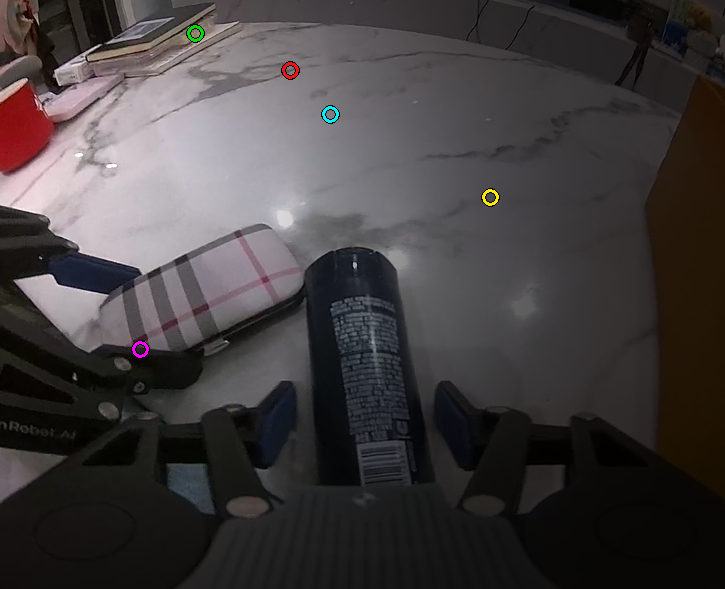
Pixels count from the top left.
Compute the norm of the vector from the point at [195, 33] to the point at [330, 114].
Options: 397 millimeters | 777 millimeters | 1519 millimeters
397 millimeters
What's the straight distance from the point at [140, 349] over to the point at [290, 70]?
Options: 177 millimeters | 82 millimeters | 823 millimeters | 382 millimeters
382 millimeters
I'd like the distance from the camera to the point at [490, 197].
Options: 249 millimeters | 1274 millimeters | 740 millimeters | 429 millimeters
249 millimeters
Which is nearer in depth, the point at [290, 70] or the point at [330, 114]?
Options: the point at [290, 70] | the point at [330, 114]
the point at [330, 114]
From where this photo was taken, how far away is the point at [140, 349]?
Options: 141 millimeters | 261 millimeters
141 millimeters
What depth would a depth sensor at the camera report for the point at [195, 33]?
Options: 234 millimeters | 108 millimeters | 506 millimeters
506 millimeters
